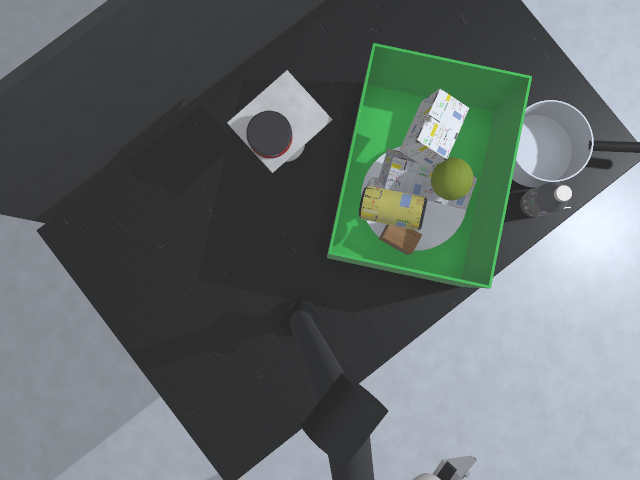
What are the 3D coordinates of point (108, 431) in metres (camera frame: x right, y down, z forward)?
(-0.684, 0.619, 1.920)

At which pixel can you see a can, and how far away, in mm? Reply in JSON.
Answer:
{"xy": [392, 208], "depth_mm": 1113}

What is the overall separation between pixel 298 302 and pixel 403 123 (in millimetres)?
470

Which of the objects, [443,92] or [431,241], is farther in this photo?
[431,241]

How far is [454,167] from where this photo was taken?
1.076 meters

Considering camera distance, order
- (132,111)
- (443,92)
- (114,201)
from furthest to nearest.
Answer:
(114,201) → (132,111) → (443,92)

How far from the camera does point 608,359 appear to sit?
6.363 feet

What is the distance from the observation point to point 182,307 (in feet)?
4.223

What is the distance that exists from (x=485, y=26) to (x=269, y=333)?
834mm

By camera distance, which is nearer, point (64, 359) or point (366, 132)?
point (366, 132)

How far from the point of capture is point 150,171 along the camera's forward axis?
1306 millimetres

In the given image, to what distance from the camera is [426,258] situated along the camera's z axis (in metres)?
1.292

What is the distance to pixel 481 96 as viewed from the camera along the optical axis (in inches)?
48.86

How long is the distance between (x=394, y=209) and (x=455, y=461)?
0.460 metres

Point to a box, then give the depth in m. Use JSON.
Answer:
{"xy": [434, 129], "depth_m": 1.077}

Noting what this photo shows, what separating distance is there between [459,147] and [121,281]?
0.795 metres

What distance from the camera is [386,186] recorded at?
115.5 cm

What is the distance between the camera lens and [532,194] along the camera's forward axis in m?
1.232

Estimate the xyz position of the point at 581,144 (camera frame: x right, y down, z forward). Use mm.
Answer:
(556, -203, 1262)
